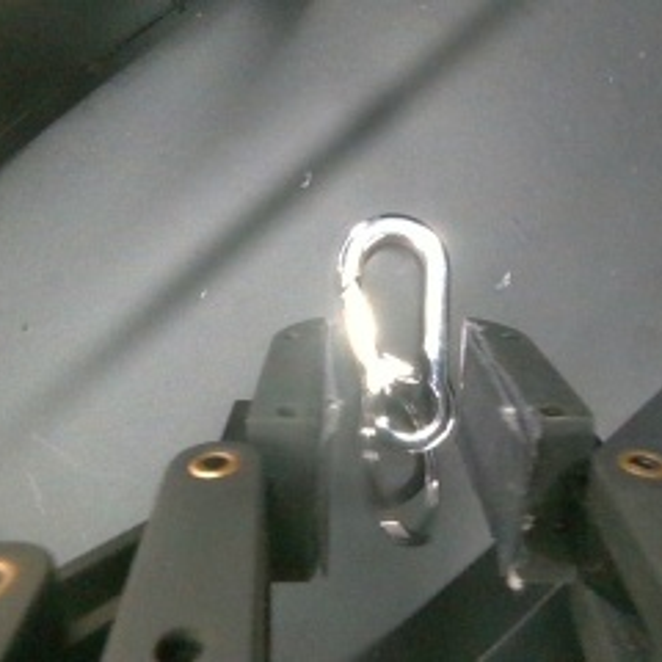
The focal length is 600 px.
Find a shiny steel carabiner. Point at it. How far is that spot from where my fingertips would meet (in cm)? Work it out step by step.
Where the fingertips would meet: at (390, 371), depth ≈ 11.4 cm
Shiny steel carabiner: at (390, 373), depth ≈ 10.9 cm
Ahead = object depth - fingertip depth = 10.9 - 11.4 = -0.5 cm
Right of the fingertips ≈ 0.0 cm
Down from the fingertips ≈ 0.0 cm
Straight-line distance = √(ahead² + right² + down²) = √((-0.5)² + 0.0² + 0.0²) = 0.5 cm
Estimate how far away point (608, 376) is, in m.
0.130
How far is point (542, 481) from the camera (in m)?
0.076
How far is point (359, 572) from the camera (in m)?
0.123
